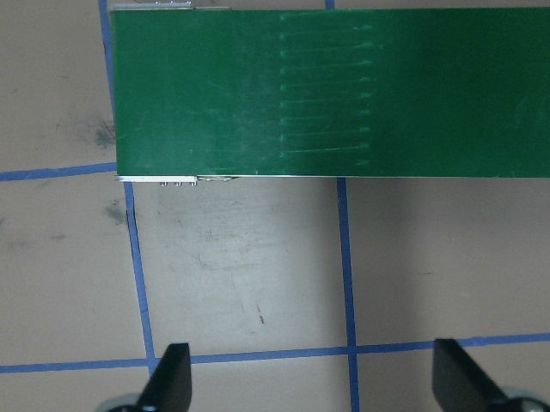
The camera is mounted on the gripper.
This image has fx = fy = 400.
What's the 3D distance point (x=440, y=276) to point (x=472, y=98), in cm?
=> 20.2 cm
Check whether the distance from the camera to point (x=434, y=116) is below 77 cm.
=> yep
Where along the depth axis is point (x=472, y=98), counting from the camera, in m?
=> 0.359 m
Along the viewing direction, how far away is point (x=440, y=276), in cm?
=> 45.3 cm
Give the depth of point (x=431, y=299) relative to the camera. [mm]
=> 456 mm
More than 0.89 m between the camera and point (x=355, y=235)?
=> nope
